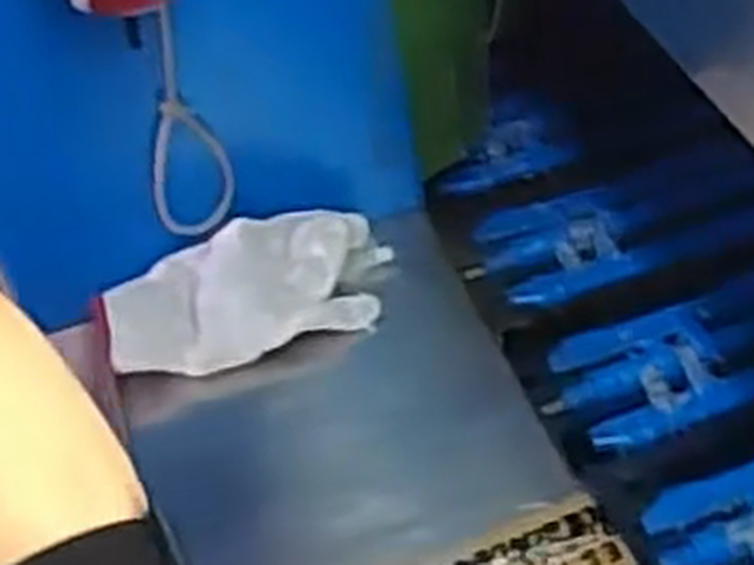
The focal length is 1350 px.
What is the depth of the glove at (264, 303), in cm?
89.3
